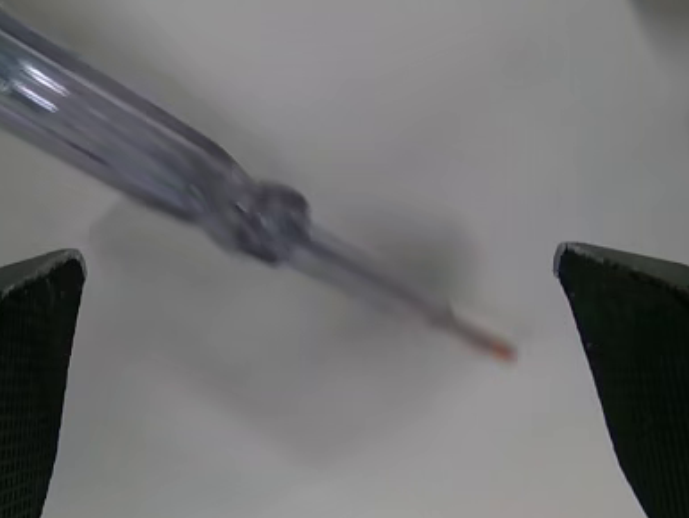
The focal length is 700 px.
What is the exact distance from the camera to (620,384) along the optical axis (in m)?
0.091

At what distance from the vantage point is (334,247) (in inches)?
4.46

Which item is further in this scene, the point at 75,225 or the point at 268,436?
the point at 268,436

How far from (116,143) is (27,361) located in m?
0.032

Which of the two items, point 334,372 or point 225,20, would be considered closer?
point 225,20

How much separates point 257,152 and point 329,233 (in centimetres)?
1.9

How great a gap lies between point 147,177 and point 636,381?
0.222 ft

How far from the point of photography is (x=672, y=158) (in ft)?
0.395

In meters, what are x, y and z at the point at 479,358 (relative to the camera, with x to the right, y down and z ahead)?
(0.025, 0.018, 0.137)

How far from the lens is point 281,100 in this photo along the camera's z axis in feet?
0.320

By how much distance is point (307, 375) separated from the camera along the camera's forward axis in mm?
129

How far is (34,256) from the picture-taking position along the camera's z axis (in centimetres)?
9.8

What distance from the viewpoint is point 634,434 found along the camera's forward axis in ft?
0.290

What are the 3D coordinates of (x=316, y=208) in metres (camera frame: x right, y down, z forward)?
(-0.004, -0.008, 0.108)

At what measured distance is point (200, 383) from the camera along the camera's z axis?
0.121 meters

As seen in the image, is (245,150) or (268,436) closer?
(245,150)

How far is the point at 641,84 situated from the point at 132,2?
76mm

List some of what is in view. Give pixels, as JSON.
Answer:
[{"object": "clear screwdriver", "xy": [65, 116]}]
